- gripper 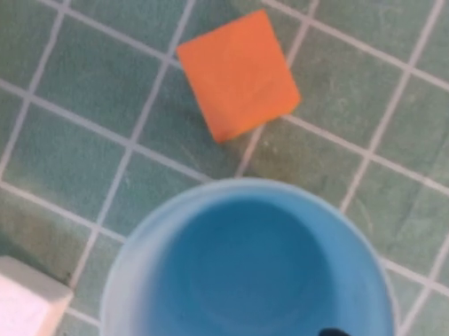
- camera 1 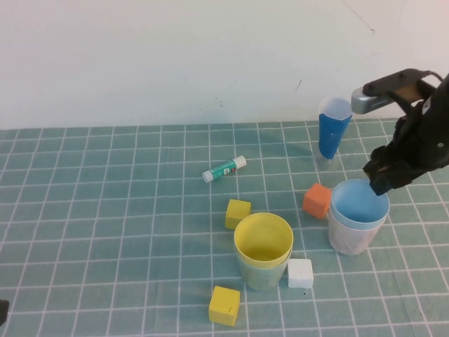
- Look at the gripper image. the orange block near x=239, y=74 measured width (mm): 35
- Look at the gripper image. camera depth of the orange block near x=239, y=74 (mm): 194
